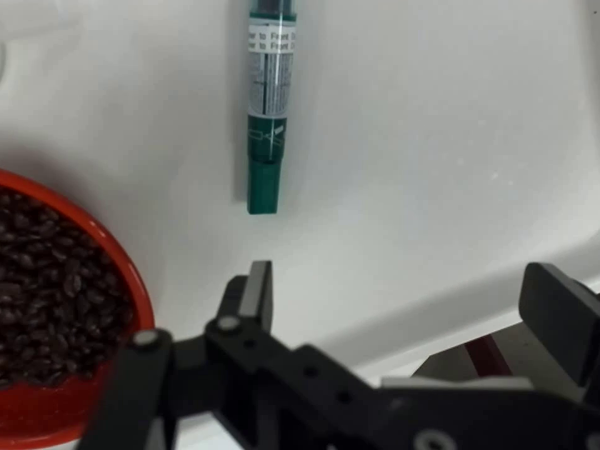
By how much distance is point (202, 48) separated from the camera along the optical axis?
0.759ft

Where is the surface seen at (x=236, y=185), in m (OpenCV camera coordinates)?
(-0.035, -0.022, 0.258)

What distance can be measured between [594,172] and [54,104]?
303mm

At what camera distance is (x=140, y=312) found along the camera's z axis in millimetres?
217

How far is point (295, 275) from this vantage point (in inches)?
10.98

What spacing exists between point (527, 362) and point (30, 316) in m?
1.390

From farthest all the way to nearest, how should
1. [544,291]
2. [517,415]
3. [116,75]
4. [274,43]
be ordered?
1. [116,75]
2. [274,43]
3. [544,291]
4. [517,415]

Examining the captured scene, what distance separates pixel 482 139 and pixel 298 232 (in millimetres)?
117

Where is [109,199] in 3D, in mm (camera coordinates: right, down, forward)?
(-106, -14, 257)

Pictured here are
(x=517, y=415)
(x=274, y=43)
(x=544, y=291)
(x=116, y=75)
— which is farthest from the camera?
(x=116, y=75)

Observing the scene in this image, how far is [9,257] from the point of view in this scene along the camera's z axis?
0.784ft

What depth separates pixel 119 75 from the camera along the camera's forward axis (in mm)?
234

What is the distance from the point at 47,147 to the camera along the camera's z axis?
0.245 meters

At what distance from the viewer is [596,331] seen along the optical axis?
123 millimetres

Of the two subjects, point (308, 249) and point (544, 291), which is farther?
point (308, 249)

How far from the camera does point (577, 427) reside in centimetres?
7.6

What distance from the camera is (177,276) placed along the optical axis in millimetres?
275

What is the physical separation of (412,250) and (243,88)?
0.447ft

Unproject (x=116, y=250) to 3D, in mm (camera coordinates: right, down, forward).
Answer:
(-82, 12, 206)

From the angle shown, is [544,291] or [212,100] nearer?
[544,291]

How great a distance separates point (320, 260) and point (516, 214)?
0.397ft

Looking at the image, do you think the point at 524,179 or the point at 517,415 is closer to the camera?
the point at 517,415

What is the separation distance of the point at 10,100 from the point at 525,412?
0.855 feet
